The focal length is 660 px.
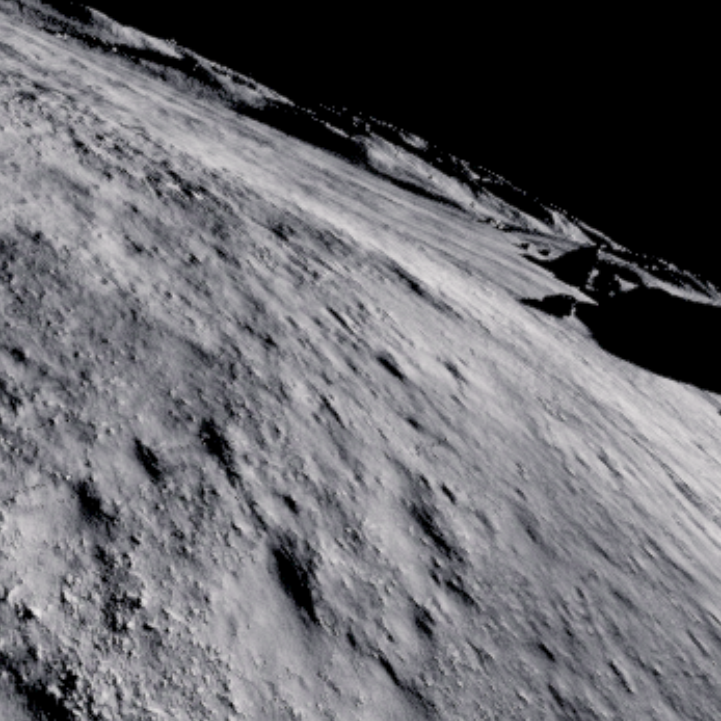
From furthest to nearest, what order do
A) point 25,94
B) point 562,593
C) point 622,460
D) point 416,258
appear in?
point 416,258, point 25,94, point 622,460, point 562,593

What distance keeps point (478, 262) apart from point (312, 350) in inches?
1567

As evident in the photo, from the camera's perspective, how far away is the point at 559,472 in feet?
52.3

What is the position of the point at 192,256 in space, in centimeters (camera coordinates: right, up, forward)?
(-402, 254, 1565)

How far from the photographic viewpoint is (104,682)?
6.13 metres

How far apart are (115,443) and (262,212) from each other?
17238 mm

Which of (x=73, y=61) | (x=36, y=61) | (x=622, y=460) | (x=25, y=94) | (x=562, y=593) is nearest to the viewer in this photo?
(x=562, y=593)

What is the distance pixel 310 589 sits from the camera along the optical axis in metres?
8.44

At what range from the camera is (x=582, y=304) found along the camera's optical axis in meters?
62.1

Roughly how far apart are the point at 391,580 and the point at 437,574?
97 centimetres

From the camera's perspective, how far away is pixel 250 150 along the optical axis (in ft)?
207

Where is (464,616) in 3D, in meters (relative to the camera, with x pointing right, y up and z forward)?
(1.42, -3.40, 9.71)

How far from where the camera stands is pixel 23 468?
294 inches

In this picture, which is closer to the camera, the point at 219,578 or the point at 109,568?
the point at 109,568

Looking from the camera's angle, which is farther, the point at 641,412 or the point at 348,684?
the point at 641,412

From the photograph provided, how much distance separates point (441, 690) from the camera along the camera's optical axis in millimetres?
8402

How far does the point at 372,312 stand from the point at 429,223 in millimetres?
57601

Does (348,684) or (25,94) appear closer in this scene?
(348,684)

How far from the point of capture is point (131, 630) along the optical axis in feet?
21.9

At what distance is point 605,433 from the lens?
21.4m

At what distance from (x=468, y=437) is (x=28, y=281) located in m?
9.17

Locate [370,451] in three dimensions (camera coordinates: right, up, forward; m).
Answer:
(0.18, -1.48, 11.75)

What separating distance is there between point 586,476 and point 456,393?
373 cm
